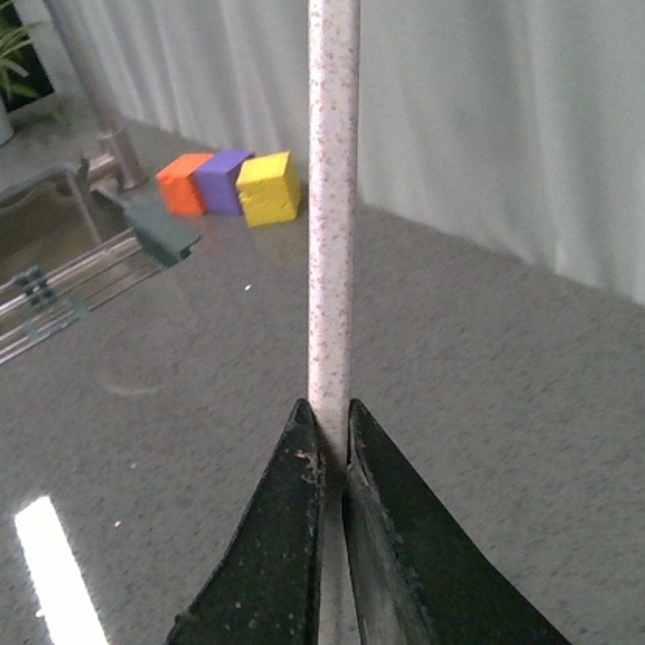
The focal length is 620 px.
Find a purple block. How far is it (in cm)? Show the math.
Location: (218, 174)
Edge pixels: (214, 212), (226, 151)
Apparent span = √((226 - 214)² + (212 - 151)²) = 62 px
True span ≈ 8.1 cm
Depth = focal length × true span / apparent span = 620 × 8.1 / 62 = 81.0 cm
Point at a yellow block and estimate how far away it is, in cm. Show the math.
Location: (269, 190)
Edge pixels: (262, 156), (275, 221)
Apparent span = √((275 - 262)² + (221 - 156)²) = 66 px
True span ≈ 8.5 cm
Depth = focal length × true span / apparent span = 620 × 8.5 / 66 = 79.8 cm
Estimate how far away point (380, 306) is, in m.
0.571
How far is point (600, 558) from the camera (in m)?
0.329
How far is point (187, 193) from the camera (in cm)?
81.8
